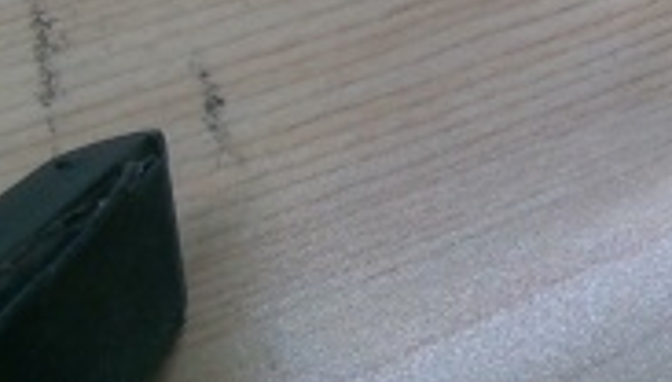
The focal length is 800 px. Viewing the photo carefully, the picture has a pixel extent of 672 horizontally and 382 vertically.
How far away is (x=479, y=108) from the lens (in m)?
0.12

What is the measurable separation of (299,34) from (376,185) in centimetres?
2.7

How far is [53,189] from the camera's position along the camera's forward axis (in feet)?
0.25

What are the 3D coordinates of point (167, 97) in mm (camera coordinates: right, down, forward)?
(-24, -14, 123)

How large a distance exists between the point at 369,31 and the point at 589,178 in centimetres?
4.0

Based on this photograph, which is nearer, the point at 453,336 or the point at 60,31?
the point at 453,336

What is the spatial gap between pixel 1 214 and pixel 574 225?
7.0 centimetres

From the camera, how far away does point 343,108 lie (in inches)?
4.68

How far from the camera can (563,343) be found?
0.340 ft

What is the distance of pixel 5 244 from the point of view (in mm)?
69

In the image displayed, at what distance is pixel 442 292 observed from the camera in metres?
0.11

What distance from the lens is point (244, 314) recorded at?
0.11 m

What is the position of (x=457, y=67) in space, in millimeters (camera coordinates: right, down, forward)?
(18, -19, 119)

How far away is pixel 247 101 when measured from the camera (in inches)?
4.76

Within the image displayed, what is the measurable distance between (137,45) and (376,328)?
5.6 cm

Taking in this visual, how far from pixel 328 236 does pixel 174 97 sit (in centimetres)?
3.2

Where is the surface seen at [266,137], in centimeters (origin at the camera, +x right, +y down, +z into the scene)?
(-1.0, -0.8, 11.9)

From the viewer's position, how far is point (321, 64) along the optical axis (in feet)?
0.40
